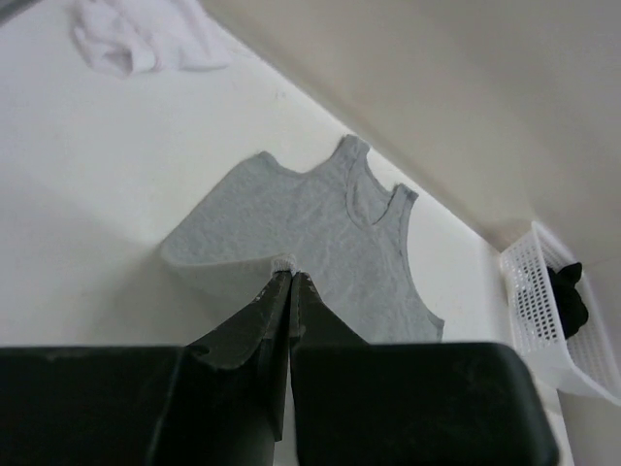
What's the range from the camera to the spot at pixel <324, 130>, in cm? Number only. 66.7
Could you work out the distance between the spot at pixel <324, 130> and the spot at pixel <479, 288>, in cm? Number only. 44.8
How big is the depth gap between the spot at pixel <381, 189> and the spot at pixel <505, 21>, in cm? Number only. 15.5
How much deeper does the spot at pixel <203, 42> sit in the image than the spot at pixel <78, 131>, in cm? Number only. 14.8
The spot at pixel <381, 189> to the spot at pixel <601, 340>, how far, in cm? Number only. 61.1
